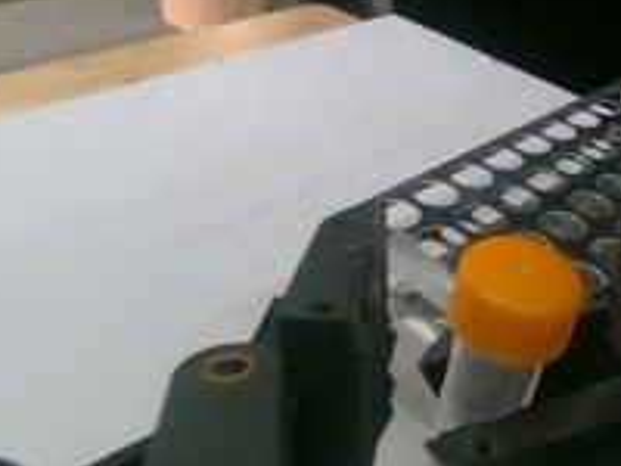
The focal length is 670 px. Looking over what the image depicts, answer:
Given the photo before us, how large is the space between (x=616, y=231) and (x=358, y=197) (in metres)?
0.173

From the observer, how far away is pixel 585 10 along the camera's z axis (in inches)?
43.96

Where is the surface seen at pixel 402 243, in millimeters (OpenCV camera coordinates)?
(34, 4, 245)

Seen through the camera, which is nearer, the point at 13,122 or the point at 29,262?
the point at 29,262

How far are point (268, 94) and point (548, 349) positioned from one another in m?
0.420

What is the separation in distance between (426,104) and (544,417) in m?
0.414

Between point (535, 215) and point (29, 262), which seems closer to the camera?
point (535, 215)

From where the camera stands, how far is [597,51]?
111.9cm

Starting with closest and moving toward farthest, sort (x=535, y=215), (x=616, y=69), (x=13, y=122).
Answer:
(x=535, y=215), (x=13, y=122), (x=616, y=69)

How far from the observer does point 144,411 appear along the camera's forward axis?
0.901ft

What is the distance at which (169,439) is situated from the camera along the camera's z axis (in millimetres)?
65

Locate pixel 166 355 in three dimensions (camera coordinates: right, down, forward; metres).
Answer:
(-0.059, 0.052, 0.298)

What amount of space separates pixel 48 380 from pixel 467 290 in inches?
9.07

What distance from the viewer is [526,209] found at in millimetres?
261

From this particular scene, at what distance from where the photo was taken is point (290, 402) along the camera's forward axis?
0.074m

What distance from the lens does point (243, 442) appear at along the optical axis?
6.3 cm

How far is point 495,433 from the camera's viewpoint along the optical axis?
0.359 feet

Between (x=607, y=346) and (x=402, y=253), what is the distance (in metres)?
0.120

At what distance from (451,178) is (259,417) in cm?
22.6

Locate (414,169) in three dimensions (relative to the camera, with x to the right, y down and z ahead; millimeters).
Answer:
(67, -40, 422)

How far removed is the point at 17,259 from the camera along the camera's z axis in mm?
346

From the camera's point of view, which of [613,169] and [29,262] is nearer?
[613,169]

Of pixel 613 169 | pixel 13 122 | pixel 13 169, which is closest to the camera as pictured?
pixel 613 169
